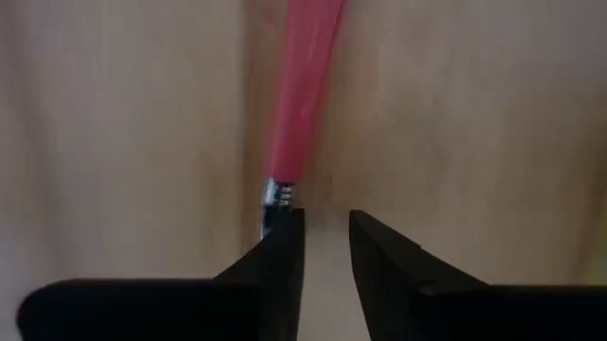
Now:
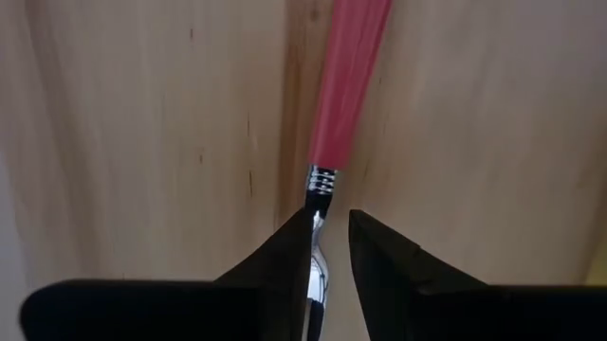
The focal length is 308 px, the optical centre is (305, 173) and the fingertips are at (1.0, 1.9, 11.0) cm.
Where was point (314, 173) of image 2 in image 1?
[270, 186]
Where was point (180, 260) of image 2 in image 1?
[143, 266]
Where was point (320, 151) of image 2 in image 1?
[276, 163]
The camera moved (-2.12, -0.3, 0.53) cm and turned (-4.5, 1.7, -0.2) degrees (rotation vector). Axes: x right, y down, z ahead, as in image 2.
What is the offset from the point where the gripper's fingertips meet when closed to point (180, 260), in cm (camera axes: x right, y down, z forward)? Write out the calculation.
Same point in image 1: (143, 266)
Lens distortion: small
Without the rotation = (143, 266) rotated by (4.5, -1.7, 0.2) degrees = (134, 241)
Parallax in x = 134 - 180 = -46 px
Pixels from centre = 134 - 305 = -171 px
Depth = (focal length * move right - pixels from centre * move ahead) / parallax = (308 * (-2.12) - (-171) * 0.53) / (-46) = (-652.96 - (-90.63)) / (-46) = -562.33 / (-46) = 12.2 cm
Right of the camera = (x - centre x) * depth / focal length = (180 - 305) * 12.2 / 308 = -5.0 cm
Down from the camera = (y - centre y) * depth / focal length = (260 - 173) * 12.2 / 308 = 3.4 cm
Offset = (right, down, depth) - fingertips = (-5.0, 3.4, 12.2) - (1.0, 1.9, 11.0) = (-6.0, 1.5, 1.2) cm
Is that point where the fingertips would close? no
